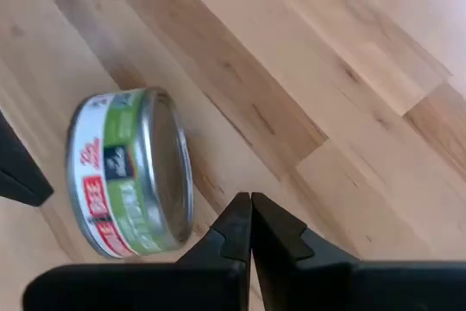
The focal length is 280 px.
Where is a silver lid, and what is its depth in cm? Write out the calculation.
Pixel: (162, 160)
Opposite edges: (155, 88), (172, 247)
Size in the image = sqrt((172 - 155)^2 + (247 - 88)^2) = 160 px
Actual size: about 7.2 cm
Distance = focal length * actual size / size in the image = 280 * 7.2 / 160 = 12.6 cm
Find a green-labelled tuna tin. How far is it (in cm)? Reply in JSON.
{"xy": [129, 176], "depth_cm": 10.7}
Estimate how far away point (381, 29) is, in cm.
19.0
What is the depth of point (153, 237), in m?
0.116
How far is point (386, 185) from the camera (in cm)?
17.5
